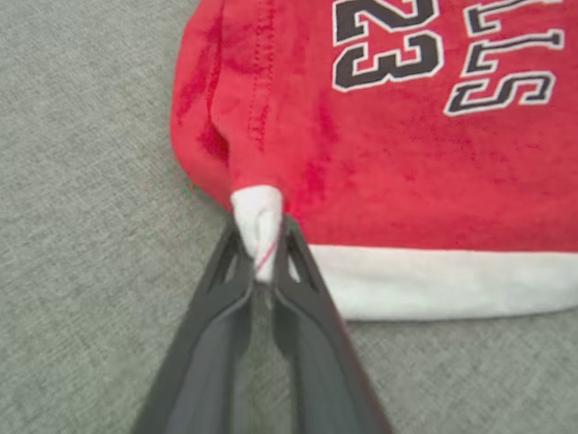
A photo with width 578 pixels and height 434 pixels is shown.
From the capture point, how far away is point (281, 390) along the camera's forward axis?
0.094 metres

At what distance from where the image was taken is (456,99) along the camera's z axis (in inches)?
4.63

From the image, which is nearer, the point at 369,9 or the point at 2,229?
the point at 2,229

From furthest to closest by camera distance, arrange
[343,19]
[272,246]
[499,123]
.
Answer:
[343,19], [499,123], [272,246]

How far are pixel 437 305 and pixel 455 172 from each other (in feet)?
0.114

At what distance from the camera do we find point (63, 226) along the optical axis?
10.8cm

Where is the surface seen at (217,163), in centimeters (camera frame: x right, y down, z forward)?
(-2.0, -1.5, 11.6)

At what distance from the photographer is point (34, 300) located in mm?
96

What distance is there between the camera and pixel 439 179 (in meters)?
0.115

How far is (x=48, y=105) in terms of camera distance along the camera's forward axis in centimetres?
13.3

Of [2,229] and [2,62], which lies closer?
[2,229]

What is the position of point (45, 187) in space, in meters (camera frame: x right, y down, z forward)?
(-0.068, -0.008, 0.114)

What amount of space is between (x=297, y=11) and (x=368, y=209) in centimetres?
7.5

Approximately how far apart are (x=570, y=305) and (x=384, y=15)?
95 mm

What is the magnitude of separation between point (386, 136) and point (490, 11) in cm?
4.5

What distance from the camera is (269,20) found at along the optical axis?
0.461ft

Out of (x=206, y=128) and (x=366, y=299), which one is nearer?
(x=366, y=299)

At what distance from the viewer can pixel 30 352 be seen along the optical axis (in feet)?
0.294

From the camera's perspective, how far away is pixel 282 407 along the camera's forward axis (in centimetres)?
9.2

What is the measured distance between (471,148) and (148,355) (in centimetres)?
9.5

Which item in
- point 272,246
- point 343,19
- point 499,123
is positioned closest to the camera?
point 272,246

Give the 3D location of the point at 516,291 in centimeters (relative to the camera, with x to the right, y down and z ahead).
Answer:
(5.5, 1.8, 10.9)
